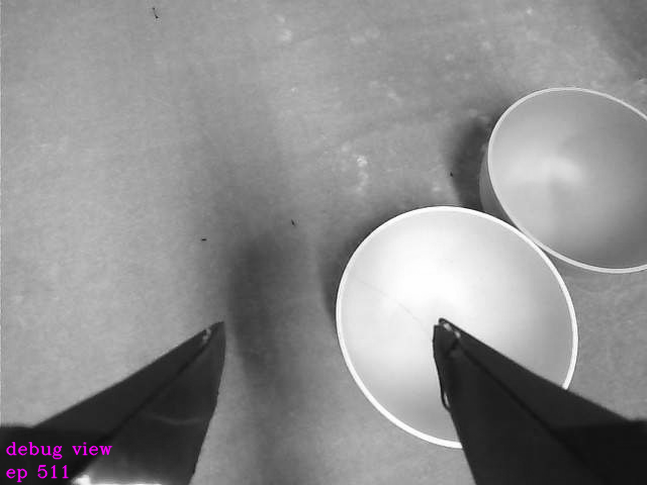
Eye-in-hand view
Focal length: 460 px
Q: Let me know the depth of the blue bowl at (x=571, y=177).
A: The distance from the camera to the blue bowl at (x=571, y=177) is 40.3 cm.
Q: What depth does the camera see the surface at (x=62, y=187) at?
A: In camera coordinates, the surface at (x=62, y=187) has a depth of 39.5 cm.
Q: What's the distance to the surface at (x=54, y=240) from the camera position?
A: In this image, the depth of the surface at (x=54, y=240) is roughly 37.7 cm.
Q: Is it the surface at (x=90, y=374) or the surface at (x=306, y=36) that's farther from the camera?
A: From the camera's viewpoint, the farther of the surface at (x=90, y=374) and the surface at (x=306, y=36) is the surface at (x=306, y=36).
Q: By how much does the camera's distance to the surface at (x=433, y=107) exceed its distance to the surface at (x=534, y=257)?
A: Along the depth axis, the surface at (x=433, y=107) lies beyond the surface at (x=534, y=257) by 13.4 cm.
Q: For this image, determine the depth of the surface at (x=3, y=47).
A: Measured from the camera, the surface at (x=3, y=47) is 44.9 cm away.
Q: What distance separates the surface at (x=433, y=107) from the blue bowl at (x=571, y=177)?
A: The distance separating the surface at (x=433, y=107) and the blue bowl at (x=571, y=177) is roughly 13.9 cm.
